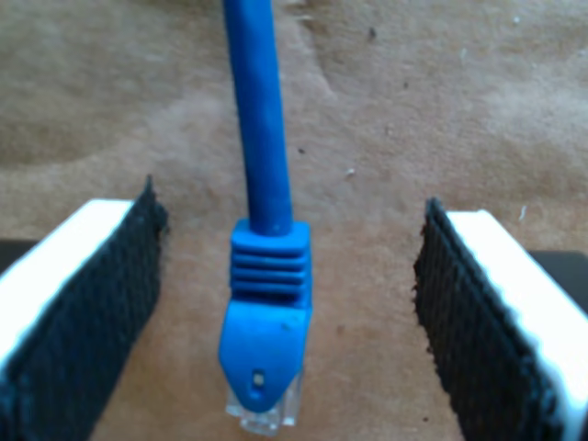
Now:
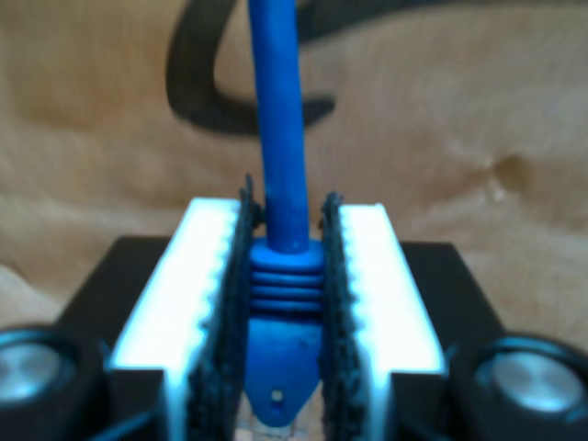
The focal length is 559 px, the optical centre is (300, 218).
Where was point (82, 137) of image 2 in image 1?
out of view
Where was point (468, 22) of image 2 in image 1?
out of view
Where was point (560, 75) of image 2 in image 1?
out of view
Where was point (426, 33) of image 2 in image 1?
out of view
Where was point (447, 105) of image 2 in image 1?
out of view
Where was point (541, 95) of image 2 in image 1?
out of view
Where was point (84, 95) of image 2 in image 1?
out of view
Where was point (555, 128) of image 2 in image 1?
out of view
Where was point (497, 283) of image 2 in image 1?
out of view
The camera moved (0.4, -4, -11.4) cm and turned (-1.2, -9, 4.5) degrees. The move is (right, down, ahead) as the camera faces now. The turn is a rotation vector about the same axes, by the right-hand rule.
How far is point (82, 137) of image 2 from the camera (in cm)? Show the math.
Match in image 1: out of view, so can't triangulate
Depth ≈ 18.8 cm
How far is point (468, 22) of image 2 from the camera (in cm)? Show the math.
Match in image 1: out of view, so can't triangulate
Depth ≈ 17.2 cm
